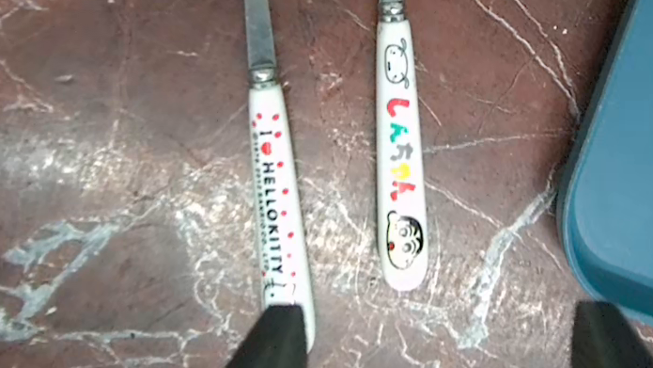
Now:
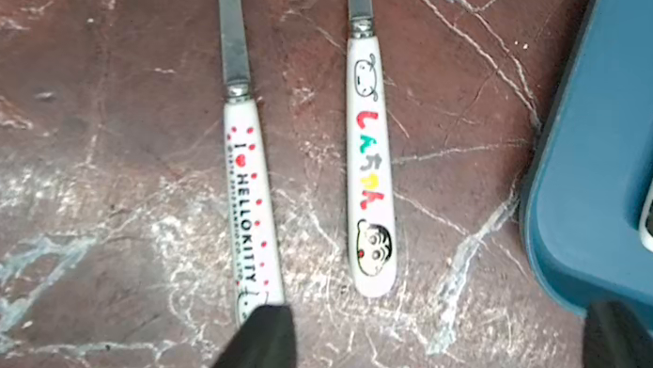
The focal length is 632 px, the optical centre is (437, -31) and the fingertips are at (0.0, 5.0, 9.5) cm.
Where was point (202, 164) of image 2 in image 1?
[227, 151]
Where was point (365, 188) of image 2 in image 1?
[395, 179]
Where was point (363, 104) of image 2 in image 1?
[393, 91]
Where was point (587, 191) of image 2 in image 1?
[629, 184]
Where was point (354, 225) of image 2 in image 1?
[384, 216]
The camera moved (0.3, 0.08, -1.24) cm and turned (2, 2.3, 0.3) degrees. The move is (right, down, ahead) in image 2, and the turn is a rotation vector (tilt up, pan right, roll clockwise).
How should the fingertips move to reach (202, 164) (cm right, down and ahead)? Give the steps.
Match in image 1: (227, 151)
Lens distortion: small
With the camera's turn undone = (227, 151) rotated by (-2, -2.3, -0.3) degrees = (197, 179)
Shift in y = 179 - 164 = 15 px
Pixels from centre = 179 - (-31) = 210 px
Depth = (focal length × move down - pixels from centre × move ahead) / shift = (632 × 0.08 - 210 × (-1.24)) / 15 = (50.56 - (-260.4)) / 15 = 310.96 / 15 = 20.7 cm
Right of the camera ≈ -7.7 cm
Down from the camera ≈ 6.0 cm
From the fingertips = (right, down, depth) - fingertips = (-7.7, 6.0, 20.7) - (0.0, 5.0, 9.5) = (-7.7, 1.0, 11.2) cm
Is that point where the fingertips would close? no
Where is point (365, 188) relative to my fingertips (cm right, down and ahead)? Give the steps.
Match in image 1: (395, 179)
Lens distortion: small
With the camera's turn undone = (395, 179) rotated by (-2, -2.3, -0.3) degrees = (370, 205)
Shift in y = 205 - 188 = 17 px
Pixels from centre = 205 - (-31) = 236 px
Depth = (focal length × move down - pixels from centre × move ahead) / shift = (632 × 0.08 - 236 × (-1.24)) / 17 = (50.56 - (-292.64)) / 17 = 343.2 / 17 = 20.2 cm
Right of the camera ≈ -2.3 cm
Down from the camera ≈ 6.5 cm
From the fingertips = (right, down, depth) - fingertips = (-2.3, 6.5, 20.2) - (0.0, 5.0, 9.5) = (-2.3, 1.5, 10.7) cm
Is that point where the fingertips would close? no
